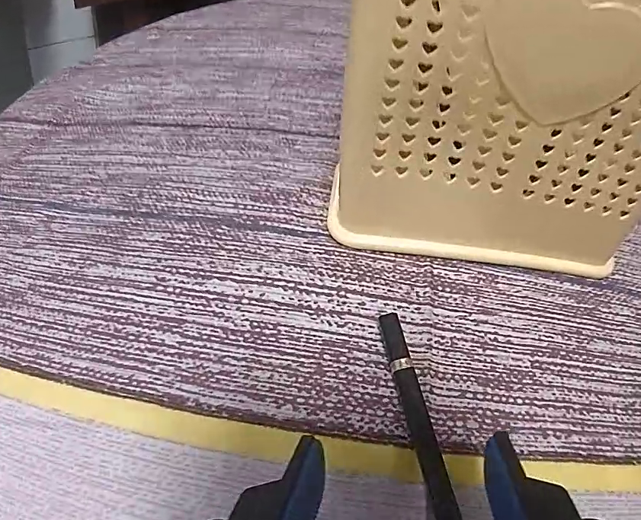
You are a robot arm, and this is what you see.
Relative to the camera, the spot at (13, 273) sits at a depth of 18 cm.
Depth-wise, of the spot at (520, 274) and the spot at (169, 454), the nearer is the spot at (169, 454).
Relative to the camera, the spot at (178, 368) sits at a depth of 15 cm.
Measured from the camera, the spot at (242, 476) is 13 cm away.
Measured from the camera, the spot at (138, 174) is 22 cm away.
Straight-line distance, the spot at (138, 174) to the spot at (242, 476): 16 cm.
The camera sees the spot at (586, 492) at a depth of 12 cm.
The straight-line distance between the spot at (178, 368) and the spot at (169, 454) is 3 cm.
